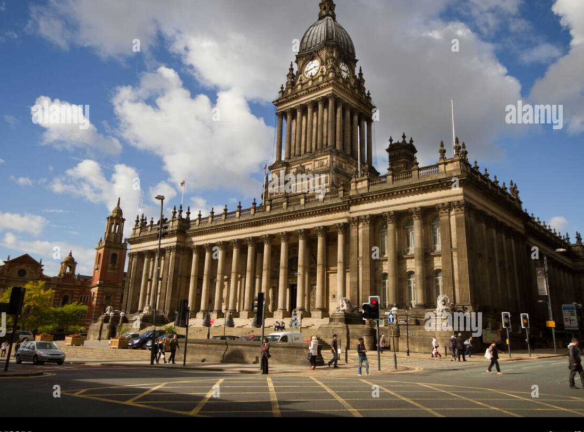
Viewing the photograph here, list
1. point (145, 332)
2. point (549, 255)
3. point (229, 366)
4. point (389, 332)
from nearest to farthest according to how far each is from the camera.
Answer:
1. point (229, 366)
2. point (389, 332)
3. point (145, 332)
4. point (549, 255)

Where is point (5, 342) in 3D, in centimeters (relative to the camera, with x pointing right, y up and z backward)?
(-2661, -1174, -4187)

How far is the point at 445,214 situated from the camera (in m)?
41.3

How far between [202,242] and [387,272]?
29929mm

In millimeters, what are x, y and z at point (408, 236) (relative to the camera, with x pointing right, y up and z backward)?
(11778, -2049, -44855)

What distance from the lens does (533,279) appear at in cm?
5476

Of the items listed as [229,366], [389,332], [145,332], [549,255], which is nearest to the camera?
[229,366]

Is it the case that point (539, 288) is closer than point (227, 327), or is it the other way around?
point (539, 288)

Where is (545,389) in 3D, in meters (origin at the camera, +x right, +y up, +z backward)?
(8.52, -5.82, -15.00)

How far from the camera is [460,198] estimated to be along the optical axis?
133 feet

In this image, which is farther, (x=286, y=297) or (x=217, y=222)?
(x=217, y=222)

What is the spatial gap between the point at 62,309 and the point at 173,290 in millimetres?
25888

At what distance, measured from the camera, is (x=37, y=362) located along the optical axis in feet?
93.0

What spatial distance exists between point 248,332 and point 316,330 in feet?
28.9

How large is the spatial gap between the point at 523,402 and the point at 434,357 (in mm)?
21925

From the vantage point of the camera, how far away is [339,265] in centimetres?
4954

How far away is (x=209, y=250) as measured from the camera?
64144 millimetres

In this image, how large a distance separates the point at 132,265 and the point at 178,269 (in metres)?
11.3

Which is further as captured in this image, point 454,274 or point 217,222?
point 217,222

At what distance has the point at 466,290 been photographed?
38.7 m

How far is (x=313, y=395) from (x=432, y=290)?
3148cm

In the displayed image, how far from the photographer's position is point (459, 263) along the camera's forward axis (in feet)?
130

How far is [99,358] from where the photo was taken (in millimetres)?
36182
